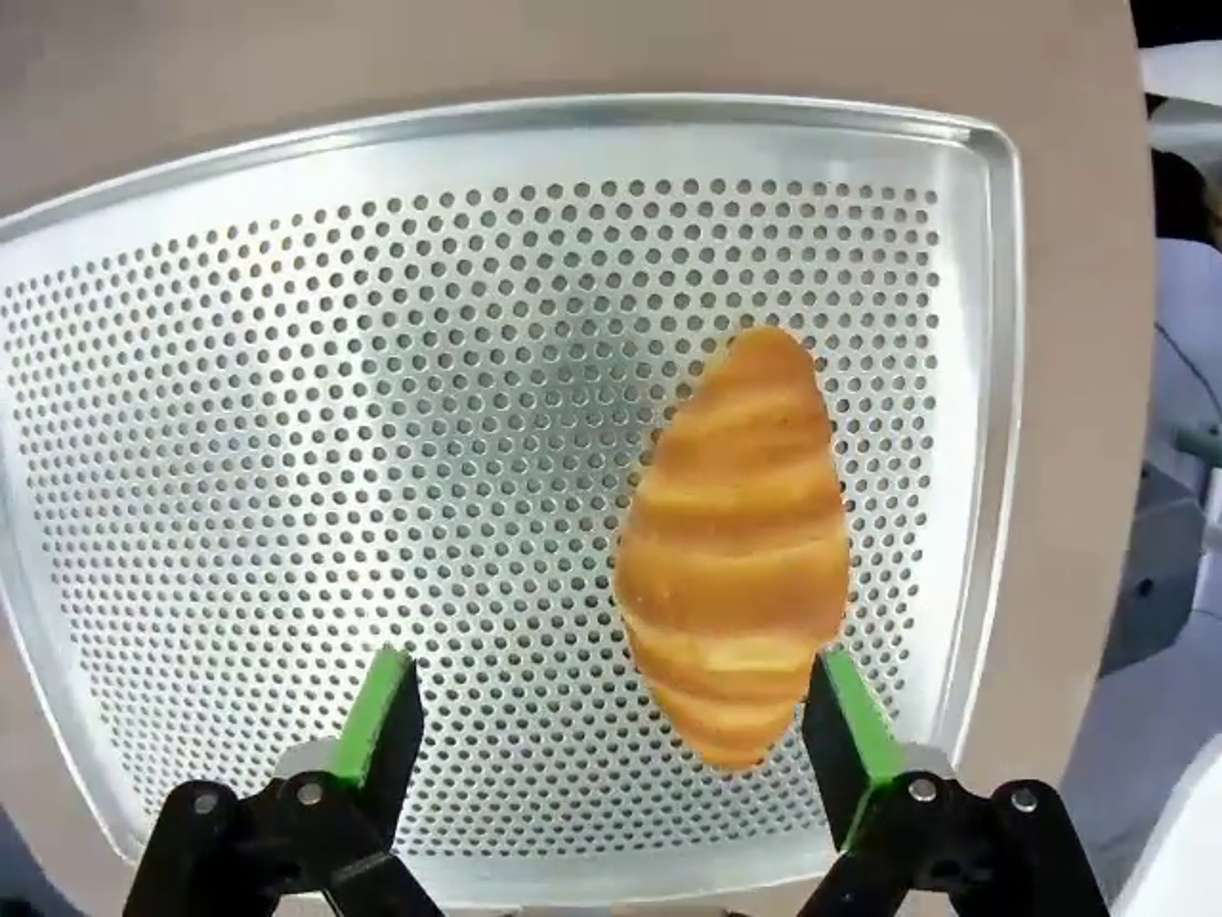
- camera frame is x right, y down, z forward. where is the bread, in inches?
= (1.3, 0.9, 7.2)
